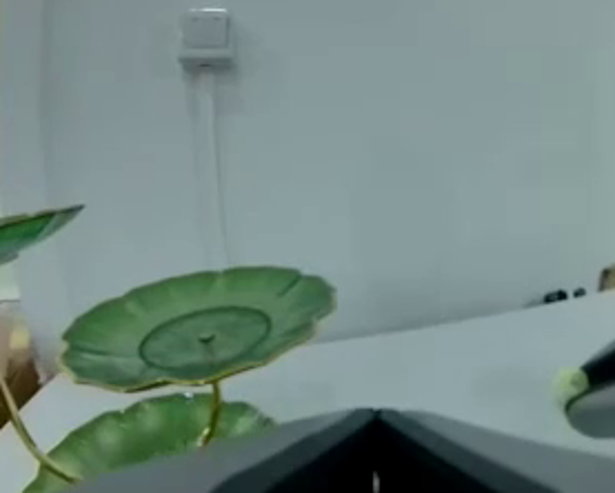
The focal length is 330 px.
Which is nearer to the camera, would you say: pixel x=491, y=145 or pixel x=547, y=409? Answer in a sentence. I'd say pixel x=547, y=409.
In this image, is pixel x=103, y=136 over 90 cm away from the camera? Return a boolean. False
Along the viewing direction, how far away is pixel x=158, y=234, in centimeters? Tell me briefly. Somewhere near 54.8 cm.
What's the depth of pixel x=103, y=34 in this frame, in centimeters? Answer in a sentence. Pixel x=103, y=34 sits about 45.8 cm away.
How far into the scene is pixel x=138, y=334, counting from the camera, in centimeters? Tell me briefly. Around 25.4 cm.
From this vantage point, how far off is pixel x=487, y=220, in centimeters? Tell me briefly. Around 65.7 cm.
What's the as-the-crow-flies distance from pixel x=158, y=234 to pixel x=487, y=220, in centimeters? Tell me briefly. 64.6 cm
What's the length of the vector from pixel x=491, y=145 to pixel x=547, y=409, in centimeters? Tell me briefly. ~53.1 cm
